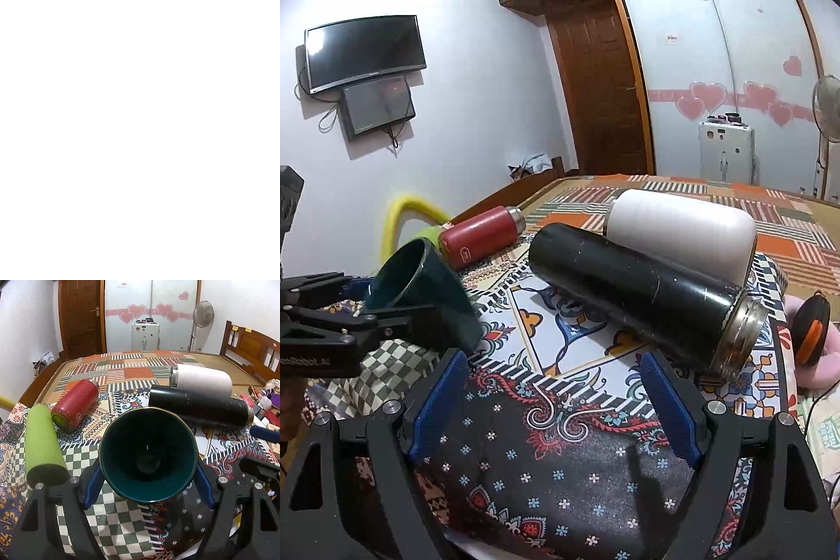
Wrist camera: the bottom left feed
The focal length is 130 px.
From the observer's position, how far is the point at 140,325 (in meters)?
1.35

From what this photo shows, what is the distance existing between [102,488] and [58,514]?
0.08 meters

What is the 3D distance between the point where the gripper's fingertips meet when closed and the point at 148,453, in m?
0.01

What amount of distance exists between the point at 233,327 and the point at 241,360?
431mm

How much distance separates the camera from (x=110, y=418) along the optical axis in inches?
10.09

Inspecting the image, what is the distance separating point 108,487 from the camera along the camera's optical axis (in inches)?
6.17

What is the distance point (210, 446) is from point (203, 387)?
114 millimetres

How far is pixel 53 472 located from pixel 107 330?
2064 mm

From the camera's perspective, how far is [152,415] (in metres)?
0.11

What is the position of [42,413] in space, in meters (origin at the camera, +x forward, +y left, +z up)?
(0.195, 0.180, 0.012)

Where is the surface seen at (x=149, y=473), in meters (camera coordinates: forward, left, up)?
(0.134, -0.010, -0.058)

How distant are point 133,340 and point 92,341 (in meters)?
1.14

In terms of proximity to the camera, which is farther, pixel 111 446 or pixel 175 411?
pixel 175 411

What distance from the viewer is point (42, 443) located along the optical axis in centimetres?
14.1

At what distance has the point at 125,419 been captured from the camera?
0.342 ft

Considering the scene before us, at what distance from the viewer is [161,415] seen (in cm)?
10.4

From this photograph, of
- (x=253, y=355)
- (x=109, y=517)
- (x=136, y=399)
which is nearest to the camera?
(x=109, y=517)

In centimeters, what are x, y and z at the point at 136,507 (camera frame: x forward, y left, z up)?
(13.6, 0.6, -10.6)

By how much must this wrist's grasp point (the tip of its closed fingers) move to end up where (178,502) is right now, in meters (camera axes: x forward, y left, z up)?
(0.006, -0.037, -0.070)

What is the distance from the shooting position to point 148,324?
1.34 metres

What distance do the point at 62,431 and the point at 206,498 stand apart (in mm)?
260

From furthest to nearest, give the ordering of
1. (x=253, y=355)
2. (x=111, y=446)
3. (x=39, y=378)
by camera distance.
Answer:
(x=253, y=355) → (x=39, y=378) → (x=111, y=446)

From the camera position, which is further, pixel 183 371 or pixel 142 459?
pixel 183 371

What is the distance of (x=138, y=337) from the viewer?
4.760 feet

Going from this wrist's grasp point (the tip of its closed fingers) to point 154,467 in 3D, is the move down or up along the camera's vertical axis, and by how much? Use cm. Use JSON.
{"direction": "down", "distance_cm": 1.9}

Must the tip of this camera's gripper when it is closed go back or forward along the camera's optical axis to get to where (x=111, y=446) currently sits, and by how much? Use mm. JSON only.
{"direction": "back", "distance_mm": 30}

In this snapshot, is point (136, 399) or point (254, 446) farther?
point (136, 399)
